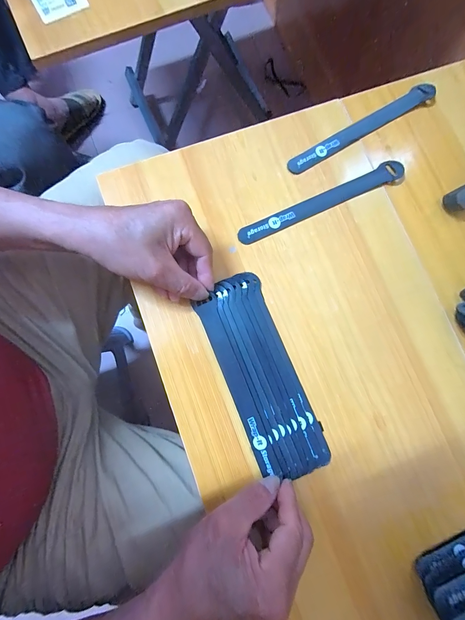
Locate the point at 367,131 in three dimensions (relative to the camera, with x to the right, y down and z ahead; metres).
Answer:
(0.158, -0.210, 0.334)

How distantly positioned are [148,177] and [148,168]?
10 millimetres

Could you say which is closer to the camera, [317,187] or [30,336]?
[317,187]

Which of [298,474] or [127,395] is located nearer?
[298,474]

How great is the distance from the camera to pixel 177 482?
329mm

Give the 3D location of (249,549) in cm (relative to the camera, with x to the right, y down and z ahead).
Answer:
(1.3, 18.0, 21.4)

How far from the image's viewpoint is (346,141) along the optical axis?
33.1cm

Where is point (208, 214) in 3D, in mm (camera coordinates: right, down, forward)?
(-27, -107, 316)

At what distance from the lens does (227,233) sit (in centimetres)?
31.0

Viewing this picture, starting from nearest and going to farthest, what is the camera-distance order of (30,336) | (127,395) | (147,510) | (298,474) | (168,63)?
(298,474) → (147,510) → (30,336) → (127,395) → (168,63)

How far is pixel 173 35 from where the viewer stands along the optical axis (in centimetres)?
75.4

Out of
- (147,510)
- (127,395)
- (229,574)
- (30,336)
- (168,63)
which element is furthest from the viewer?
(168,63)

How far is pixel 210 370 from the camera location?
293 millimetres

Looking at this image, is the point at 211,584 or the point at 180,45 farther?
the point at 180,45

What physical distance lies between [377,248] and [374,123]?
16.0 cm

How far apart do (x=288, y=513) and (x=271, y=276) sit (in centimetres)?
21.1

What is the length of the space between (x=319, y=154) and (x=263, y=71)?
2.778 feet

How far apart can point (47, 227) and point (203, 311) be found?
150 mm

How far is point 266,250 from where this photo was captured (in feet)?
1.00

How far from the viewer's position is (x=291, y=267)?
302 mm

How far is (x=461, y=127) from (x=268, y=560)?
0.49 m

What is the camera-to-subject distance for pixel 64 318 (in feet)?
1.25

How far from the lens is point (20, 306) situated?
0.36 metres
